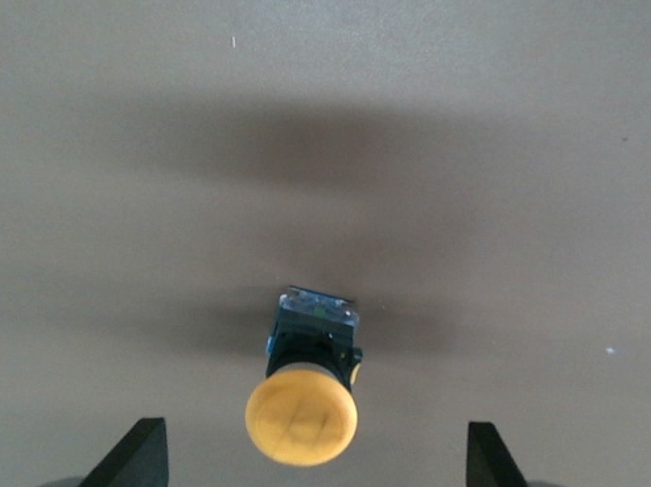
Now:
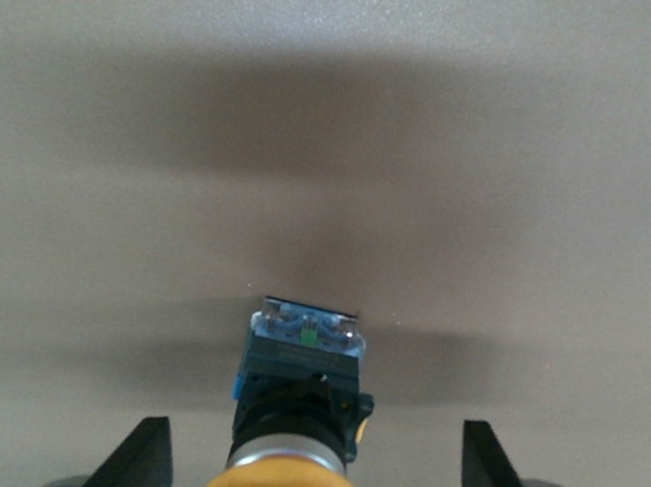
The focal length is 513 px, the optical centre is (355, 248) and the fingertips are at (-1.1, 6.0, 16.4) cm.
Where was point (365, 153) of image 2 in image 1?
[361, 182]
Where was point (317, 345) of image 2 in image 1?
[325, 317]
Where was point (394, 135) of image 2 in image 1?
[382, 168]
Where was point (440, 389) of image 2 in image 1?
[414, 357]
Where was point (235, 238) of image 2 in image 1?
[269, 243]
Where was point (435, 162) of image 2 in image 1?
[410, 189]
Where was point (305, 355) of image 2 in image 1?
[317, 322]
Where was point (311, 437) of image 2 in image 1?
[321, 365]
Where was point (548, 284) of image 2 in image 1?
[492, 280]
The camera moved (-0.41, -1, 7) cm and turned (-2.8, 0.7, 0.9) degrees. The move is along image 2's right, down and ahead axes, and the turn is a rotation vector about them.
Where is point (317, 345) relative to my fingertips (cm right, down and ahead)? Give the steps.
Match in image 1: (325, 317)
Lens distortion: small
Corrected for the turn = (325, 317) rotated by (2.8, -0.7, -0.9) degrees = (320, 292)
Disparity in y = 292 - 345 = -53 px
Pixels from centre = 292 - 248 = 44 px
Depth = (focal length * move down - pixels from centre * move ahead) / disparity = (513 * (-1) - 44 * 7) / (-53) = (-513 - 308) / (-53) = -821 / (-53) = 15.5 cm
Right of the camera = (x - centre x) * depth / focal length = (317 - 355) * 15.5 / 513 = -1.1 cm
Down from the camera = (y - centre y) * depth / focal length = (345 - 248) * 15.5 / 513 = 2.9 cm
From the fingertips = (right, down, depth) - fingertips = (-1.1, 2.9, 15.5) - (-1.1, 6.0, 16.4) = (0.0, -3.1, -0.9) cm
Is that point where the fingertips would close? no
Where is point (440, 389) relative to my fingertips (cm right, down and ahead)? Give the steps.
Match in image 1: (414, 357)
Lens distortion: small
Corrected for the turn = (414, 357) rotated by (2.8, -0.7, -0.9) degrees = (409, 330)
Disparity in y = 330 - 389 = -59 px
Pixels from centre = 330 - 248 = 82 px
Depth = (focal length * move down - pixels from centre * move ahead) / disparity = (513 * (-1) - 82 * 7) / (-59) = (-513 - 574) / (-59) = -1087 / (-59) = 18.4 cm
Right of the camera = (x - centre x) * depth / focal length = (440 - 355) * 18.4 / 513 = 3.0 cm
Down from the camera = (y - centre y) * depth / focal length = (389 - 248) * 18.4 / 513 = 5.1 cm
From the fingertips = (right, down, depth) - fingertips = (3.0, 5.1, 18.4) - (-1.1, 6.0, 16.4) = (4.1, -0.9, 2.0) cm
Is that point where the fingertips would close? no
